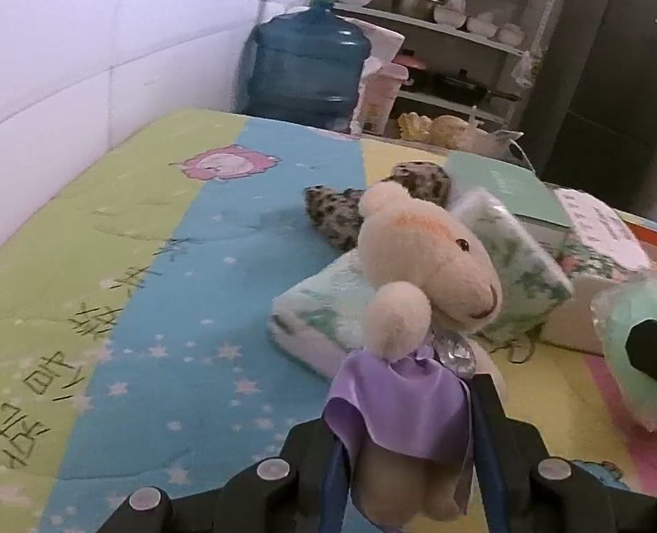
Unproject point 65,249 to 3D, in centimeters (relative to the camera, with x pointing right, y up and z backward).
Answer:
(-16.7, 1.1, -23.5)

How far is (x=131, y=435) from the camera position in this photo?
15.0 cm

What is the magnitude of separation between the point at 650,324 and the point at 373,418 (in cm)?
10.5

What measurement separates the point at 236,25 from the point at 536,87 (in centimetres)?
178.1

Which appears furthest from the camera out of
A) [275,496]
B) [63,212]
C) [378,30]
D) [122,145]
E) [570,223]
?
[378,30]

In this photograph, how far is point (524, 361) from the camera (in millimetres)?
214

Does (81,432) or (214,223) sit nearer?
(81,432)

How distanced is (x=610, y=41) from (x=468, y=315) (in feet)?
6.468

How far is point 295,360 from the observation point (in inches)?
7.72

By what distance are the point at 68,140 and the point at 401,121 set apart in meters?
1.393

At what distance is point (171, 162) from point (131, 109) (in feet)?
0.429

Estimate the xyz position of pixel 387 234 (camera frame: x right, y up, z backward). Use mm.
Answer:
(17, 9, -120)

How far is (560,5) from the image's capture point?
168.3 cm

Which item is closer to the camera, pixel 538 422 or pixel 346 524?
pixel 346 524

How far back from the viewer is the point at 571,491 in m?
0.061

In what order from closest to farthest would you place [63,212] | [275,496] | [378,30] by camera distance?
[275,496]
[63,212]
[378,30]

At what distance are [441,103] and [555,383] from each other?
1.883m

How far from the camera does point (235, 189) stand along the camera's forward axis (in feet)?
1.060

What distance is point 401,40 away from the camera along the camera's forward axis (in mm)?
1152

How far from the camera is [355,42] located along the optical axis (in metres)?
0.856

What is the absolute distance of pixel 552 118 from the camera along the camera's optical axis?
1.721 m

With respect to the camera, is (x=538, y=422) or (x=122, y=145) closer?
(x=538, y=422)

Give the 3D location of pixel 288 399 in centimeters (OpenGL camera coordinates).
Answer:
(-1.9, -5.6, -17.8)
